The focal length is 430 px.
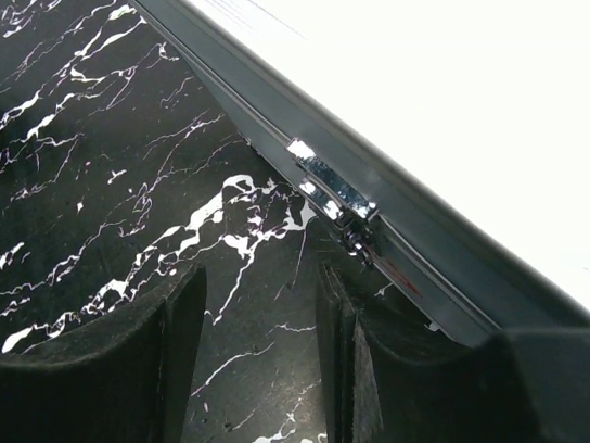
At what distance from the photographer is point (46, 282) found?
285mm

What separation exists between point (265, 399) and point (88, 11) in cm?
36.2

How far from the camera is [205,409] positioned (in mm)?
224

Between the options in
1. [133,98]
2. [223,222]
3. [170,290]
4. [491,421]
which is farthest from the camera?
[133,98]

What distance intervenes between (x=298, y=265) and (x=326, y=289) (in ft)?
0.388

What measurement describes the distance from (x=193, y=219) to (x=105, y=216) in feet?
0.230

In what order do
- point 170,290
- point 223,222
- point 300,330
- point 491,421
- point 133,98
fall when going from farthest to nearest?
point 133,98 > point 223,222 > point 300,330 > point 170,290 > point 491,421

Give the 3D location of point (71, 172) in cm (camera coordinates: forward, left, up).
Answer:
(31.3, 16.8, 3.7)

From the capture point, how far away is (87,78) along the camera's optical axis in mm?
343

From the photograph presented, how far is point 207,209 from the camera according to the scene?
265 millimetres

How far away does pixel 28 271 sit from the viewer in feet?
0.963

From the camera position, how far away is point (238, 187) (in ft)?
0.865

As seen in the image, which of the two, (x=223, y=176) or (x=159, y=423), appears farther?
(x=223, y=176)

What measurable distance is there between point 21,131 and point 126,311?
32.9 cm

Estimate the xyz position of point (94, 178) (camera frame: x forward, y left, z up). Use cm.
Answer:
(30.3, 14.5, 3.1)

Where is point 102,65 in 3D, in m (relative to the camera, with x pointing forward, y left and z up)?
(0.342, 0.158, 0.127)

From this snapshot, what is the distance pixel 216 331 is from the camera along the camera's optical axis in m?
0.237

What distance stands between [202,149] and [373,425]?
241mm

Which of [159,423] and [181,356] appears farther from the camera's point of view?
[181,356]

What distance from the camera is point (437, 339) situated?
0.079m

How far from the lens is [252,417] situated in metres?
0.216

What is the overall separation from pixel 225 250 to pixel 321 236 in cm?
5.9
